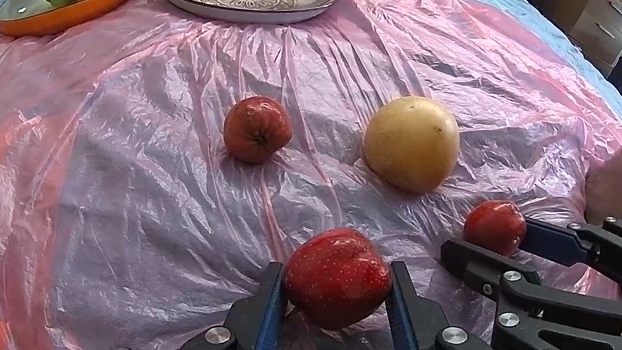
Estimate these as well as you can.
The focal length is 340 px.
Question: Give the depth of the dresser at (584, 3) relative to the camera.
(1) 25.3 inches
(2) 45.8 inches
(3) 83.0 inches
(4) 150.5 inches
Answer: 2

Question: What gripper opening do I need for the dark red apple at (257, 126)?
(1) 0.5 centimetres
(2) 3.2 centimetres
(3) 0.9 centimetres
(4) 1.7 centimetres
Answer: 2

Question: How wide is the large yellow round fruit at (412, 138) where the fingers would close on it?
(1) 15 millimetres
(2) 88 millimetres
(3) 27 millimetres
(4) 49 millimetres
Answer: 4

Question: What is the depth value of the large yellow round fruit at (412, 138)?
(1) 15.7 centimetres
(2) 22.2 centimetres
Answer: 1

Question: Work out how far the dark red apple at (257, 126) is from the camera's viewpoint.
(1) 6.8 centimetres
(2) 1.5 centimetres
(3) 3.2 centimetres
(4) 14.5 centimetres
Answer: 4

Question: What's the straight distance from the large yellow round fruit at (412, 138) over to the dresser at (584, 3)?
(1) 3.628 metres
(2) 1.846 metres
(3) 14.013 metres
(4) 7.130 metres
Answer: 2

